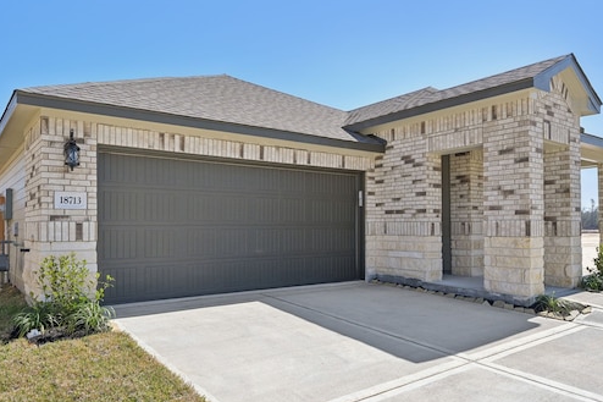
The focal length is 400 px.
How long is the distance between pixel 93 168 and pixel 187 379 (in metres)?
3.78

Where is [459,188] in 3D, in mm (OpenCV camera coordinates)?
(3749, -291, 9520)

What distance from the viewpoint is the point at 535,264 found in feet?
21.5

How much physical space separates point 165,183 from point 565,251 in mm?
7871

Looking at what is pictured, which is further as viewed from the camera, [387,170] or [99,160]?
[387,170]

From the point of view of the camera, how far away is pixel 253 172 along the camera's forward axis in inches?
308

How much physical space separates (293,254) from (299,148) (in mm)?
2183

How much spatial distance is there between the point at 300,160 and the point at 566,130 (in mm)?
5126

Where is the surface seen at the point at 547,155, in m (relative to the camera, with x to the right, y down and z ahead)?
(5.15, -0.95, 8.41)

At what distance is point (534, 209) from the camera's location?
6534 mm

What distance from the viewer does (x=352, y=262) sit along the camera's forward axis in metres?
9.14

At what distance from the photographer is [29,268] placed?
602 cm

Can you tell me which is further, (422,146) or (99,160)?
(422,146)

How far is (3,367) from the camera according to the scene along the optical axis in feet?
12.1

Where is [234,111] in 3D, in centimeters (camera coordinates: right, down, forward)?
(-125, -168, 758)

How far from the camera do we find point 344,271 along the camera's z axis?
904 cm

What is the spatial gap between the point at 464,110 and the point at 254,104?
14.0 ft

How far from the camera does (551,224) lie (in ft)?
27.2

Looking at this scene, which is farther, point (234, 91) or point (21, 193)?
point (234, 91)

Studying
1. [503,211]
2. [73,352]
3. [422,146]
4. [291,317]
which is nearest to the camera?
[73,352]

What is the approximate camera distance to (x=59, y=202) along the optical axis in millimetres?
5621

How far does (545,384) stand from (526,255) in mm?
3440

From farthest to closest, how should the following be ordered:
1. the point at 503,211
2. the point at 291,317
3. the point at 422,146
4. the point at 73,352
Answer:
1. the point at 422,146
2. the point at 503,211
3. the point at 291,317
4. the point at 73,352
